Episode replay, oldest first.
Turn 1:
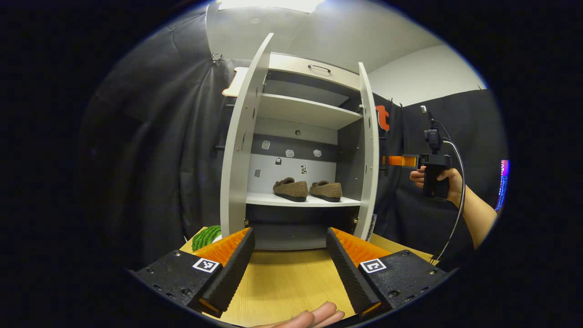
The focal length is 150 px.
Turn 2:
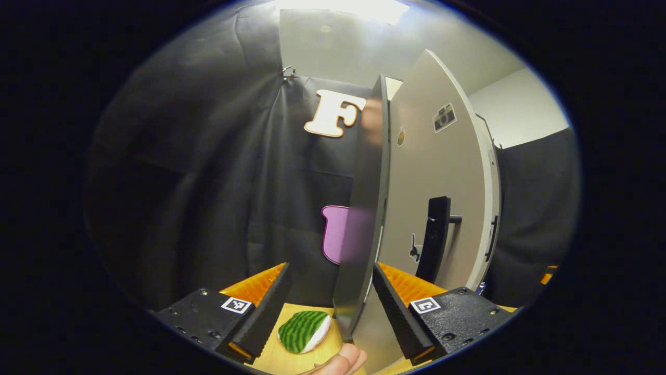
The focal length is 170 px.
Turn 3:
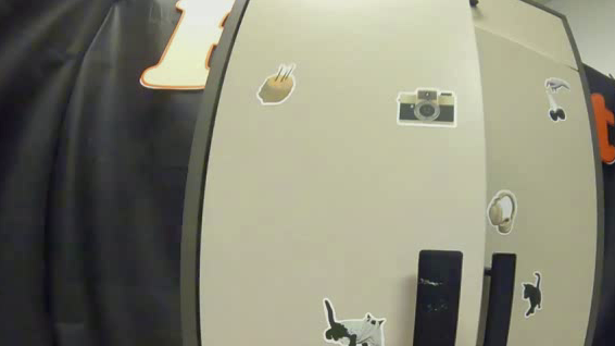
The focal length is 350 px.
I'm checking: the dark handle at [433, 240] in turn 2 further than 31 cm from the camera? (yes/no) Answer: no
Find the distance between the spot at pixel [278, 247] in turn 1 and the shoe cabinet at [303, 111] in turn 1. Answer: Close to 65.4 cm.
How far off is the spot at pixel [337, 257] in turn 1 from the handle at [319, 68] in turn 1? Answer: approx 76.1 cm
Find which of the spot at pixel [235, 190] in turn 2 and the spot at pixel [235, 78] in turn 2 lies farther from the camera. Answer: My answer is the spot at pixel [235, 190] in turn 2.
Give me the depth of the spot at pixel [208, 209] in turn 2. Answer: I'd say 36.6 cm.
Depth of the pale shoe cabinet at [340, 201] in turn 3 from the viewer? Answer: That's 26.9 cm.
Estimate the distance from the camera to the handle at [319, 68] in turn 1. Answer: That's 53.5 cm.
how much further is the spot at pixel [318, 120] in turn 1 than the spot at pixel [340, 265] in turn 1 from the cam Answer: It's 62.2 cm deeper.
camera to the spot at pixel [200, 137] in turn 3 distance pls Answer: 32.1 cm.
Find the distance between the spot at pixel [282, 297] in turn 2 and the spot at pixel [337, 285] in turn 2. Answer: approx 59.9 cm
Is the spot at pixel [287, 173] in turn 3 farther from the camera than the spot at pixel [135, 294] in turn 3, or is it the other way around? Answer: The spot at pixel [135, 294] in turn 3 is further.
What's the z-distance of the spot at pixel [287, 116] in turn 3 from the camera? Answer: About 30.3 cm from the camera.
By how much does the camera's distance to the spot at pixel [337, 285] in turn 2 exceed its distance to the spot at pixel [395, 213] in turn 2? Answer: It's 28.4 cm deeper.
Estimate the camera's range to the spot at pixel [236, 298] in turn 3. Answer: Depth: 26.7 cm.
